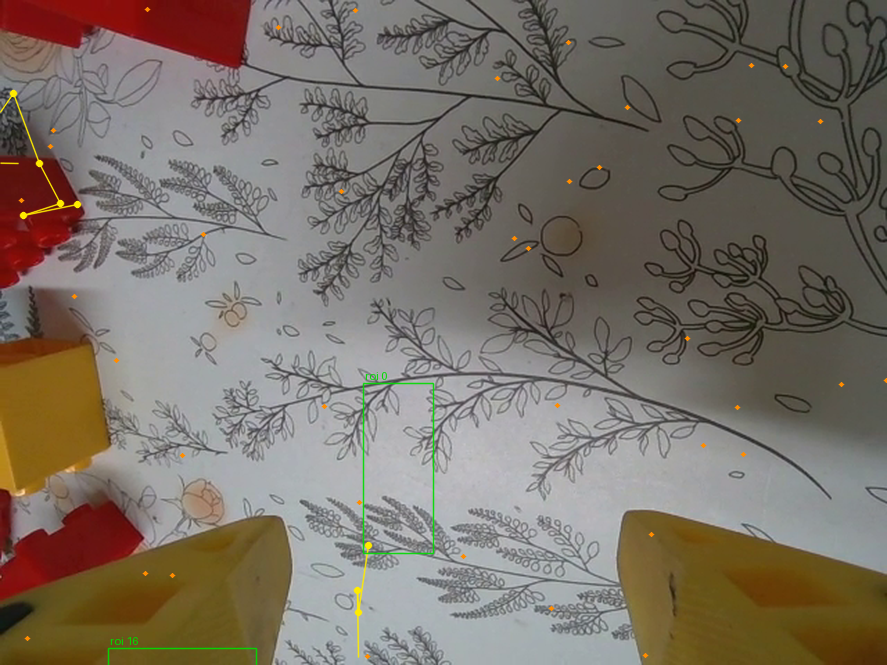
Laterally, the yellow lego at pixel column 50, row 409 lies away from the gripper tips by 4.9 in to the left.
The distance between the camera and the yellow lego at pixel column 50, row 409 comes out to 6.6 in.
